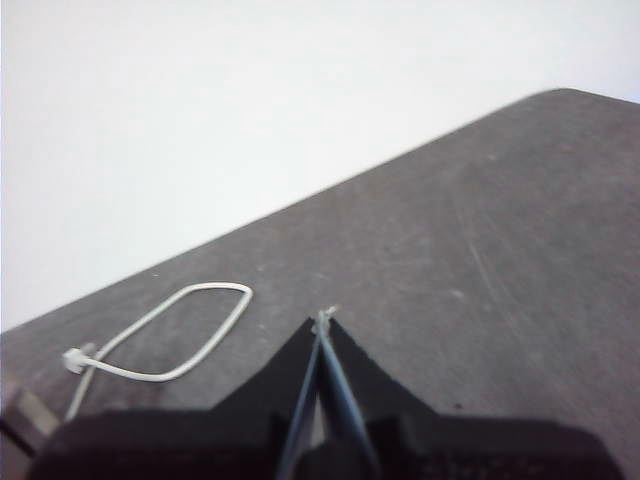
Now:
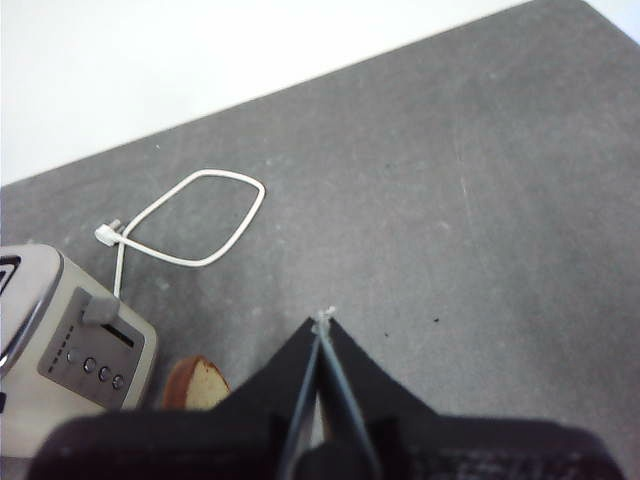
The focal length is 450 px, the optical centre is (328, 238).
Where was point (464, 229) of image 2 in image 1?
[481, 293]
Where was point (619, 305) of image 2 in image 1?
out of view
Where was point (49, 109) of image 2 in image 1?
[51, 247]
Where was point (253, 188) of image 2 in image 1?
[240, 293]
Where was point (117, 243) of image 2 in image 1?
[85, 368]
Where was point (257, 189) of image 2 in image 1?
[244, 293]
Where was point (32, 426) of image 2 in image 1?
out of view
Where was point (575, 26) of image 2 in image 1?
[570, 106]
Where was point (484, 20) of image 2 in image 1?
[476, 122]
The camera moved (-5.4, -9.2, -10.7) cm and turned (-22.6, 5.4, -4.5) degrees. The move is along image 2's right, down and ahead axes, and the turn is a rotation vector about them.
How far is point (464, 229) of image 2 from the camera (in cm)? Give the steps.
Same point in image 1: (481, 293)
Lens distortion: small
With the camera's turn undone = (481, 293) rotated by (22.6, -5.4, 4.5) degrees = (440, 124)
Parallax in y = 124 − 229 = -105 px
Pixels from centre = 124 − 238 = -114 px
Depth = (focal length × move down − pixels from centre × move ahead) / parallax = (450 × (-9.2) − (-114) × (-10.7)) / (-105) = (-4140 − 1219.8) / (-105) = -5359.8 / (-105) = 51.0 cm
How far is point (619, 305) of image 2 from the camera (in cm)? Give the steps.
Same point in image 1: out of view, so can't triangulate
Depth by eye ≈ 41.2 cm
